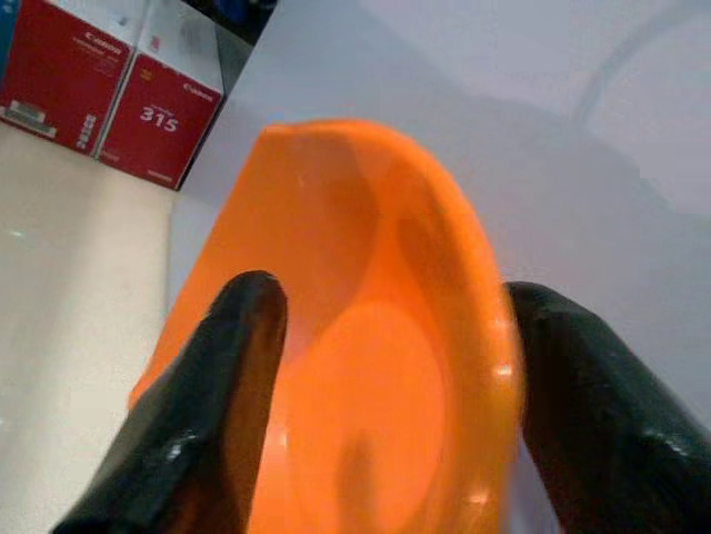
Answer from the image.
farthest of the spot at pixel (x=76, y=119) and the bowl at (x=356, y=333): The spot at pixel (x=76, y=119)
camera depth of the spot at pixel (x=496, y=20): 147 millimeters
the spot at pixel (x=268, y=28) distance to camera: 401 millimeters
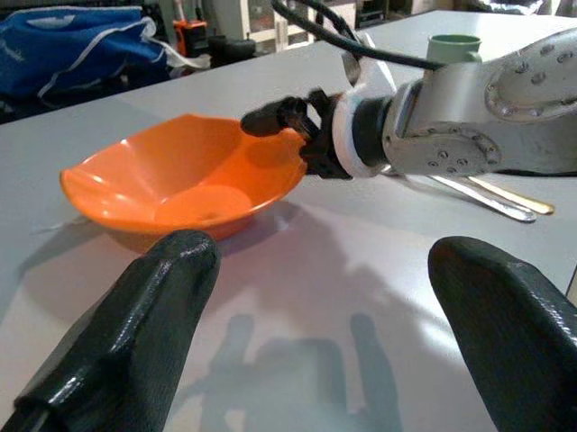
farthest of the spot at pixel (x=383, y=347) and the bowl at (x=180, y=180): The bowl at (x=180, y=180)
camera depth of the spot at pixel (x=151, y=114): 542 millimeters
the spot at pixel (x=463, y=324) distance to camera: 86 millimeters
